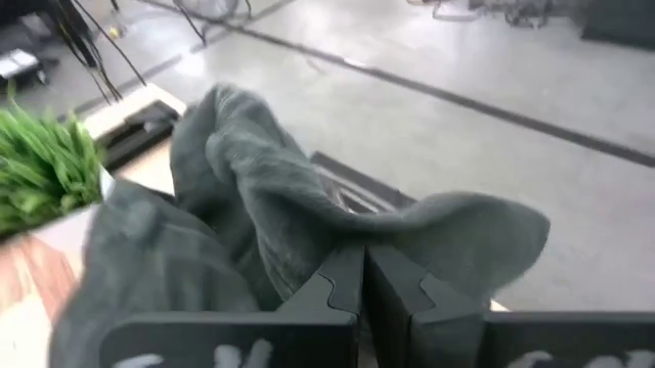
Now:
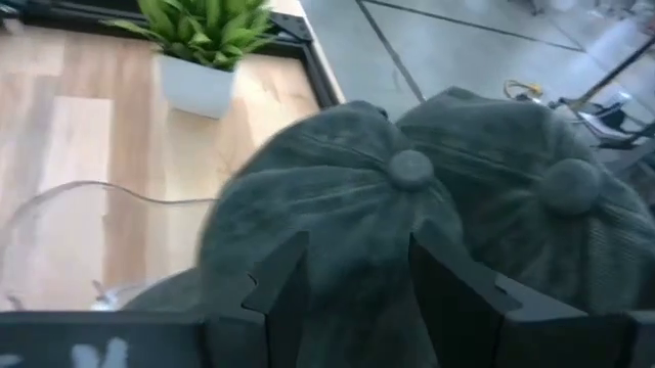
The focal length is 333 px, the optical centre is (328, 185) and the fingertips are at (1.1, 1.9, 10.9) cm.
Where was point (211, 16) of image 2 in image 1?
[35, 176]
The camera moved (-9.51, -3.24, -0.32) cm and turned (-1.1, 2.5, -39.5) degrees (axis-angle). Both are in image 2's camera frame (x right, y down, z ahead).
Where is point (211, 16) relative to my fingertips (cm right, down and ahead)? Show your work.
Match in image 1: (35, 176)
Lens distortion: small
Corrected for the turn = (35, 176) rotated by (1.1, -2.5, 39.5) degrees = (86, -28)
Disparity in x = 86 - 211 = -125 px
Pixels from centre = 86 - 328 = -242 px
Depth = (focal length * move right - pixels from centre * move ahead) / disparity = (333 * (-9.51) - (-242) * (-0.32)) / (-125) = (-3166.83 - 77.44) / (-125) = -3244.27 / (-125) = 26.0 cm
Right of the camera ≈ -9.3 cm
Down from the camera ≈ -13.3 cm
Offset = (right, down, depth) - fingertips = (-9.3, -13.3, 26.0) - (1.1, 1.9, 10.9) = (-10.4, -15.2, 15.1) cm
Would the fingertips close on that exact spot? no
